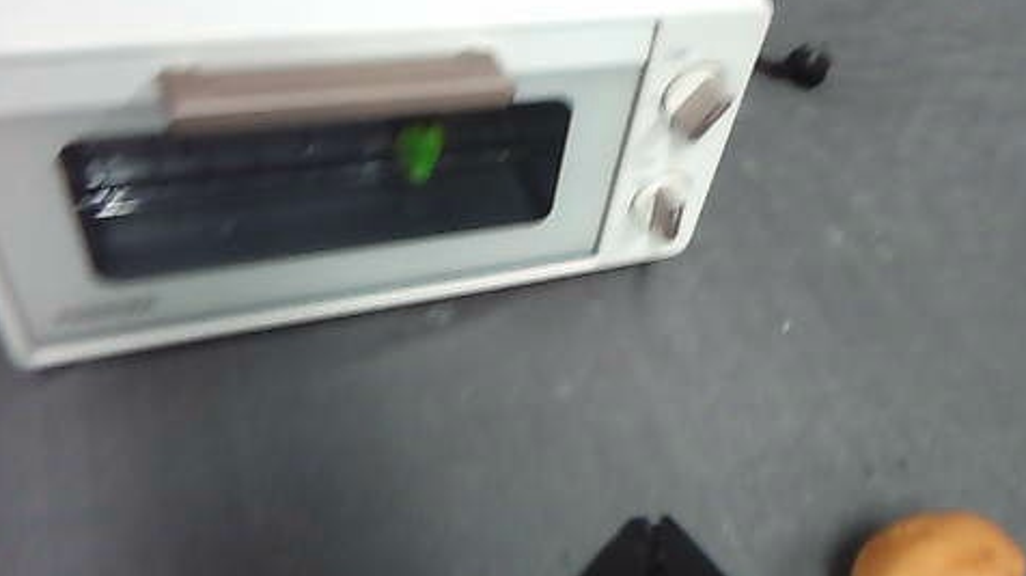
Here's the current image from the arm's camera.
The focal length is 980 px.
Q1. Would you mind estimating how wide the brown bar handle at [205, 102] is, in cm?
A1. 2

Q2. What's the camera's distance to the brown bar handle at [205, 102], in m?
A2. 0.36

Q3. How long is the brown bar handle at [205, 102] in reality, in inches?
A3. 5

